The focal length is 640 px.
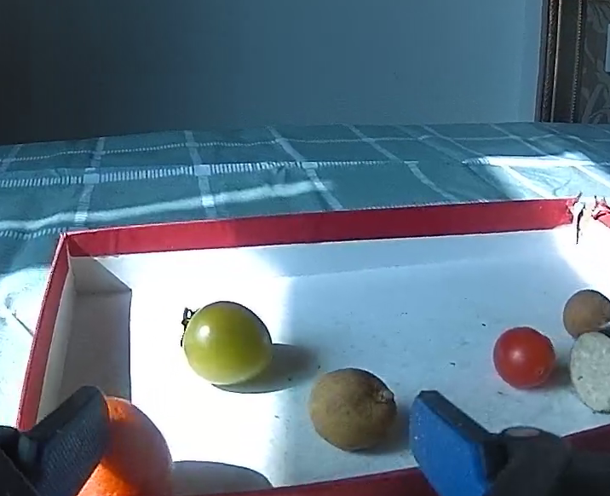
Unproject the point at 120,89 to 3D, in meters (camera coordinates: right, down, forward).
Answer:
(-0.358, -0.310, 1.179)

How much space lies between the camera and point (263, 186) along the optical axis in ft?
1.623

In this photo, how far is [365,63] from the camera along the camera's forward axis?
1154 millimetres

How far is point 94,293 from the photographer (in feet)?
1.045

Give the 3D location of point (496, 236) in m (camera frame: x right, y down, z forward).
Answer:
(0.116, -0.007, 0.372)

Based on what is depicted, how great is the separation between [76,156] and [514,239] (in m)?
0.400

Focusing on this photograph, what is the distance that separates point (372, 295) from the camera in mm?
328

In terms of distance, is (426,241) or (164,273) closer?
(164,273)

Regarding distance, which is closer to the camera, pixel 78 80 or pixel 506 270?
pixel 506 270

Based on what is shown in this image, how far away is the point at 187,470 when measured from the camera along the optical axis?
0.208 metres

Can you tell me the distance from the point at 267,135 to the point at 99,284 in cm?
36.2

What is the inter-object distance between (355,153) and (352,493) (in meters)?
0.453

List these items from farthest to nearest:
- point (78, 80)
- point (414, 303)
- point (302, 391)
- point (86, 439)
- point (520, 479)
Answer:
point (78, 80)
point (414, 303)
point (302, 391)
point (86, 439)
point (520, 479)

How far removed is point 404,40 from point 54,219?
2.890 ft

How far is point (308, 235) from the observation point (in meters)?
0.344

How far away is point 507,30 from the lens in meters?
1.107

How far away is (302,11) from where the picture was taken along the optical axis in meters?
1.120
